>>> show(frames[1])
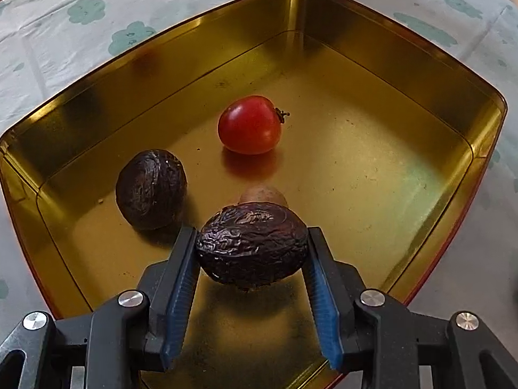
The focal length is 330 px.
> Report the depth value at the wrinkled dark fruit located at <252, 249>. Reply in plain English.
From the viewpoint of this photo, the wrinkled dark fruit located at <252, 249> is 101 mm away.
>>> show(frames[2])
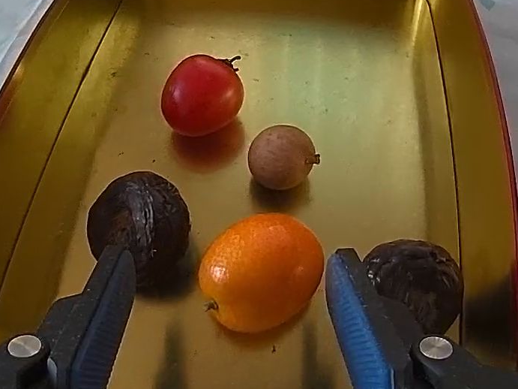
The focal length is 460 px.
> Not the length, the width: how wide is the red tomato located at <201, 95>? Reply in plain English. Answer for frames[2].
To grasp the red tomato located at <201, 95>, the gripper must open about 33 mm.
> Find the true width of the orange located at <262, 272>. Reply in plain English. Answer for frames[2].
The orange located at <262, 272> has a width of 41 mm.
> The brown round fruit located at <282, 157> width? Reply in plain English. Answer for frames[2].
The physical width of the brown round fruit located at <282, 157> comes out to 27 mm.
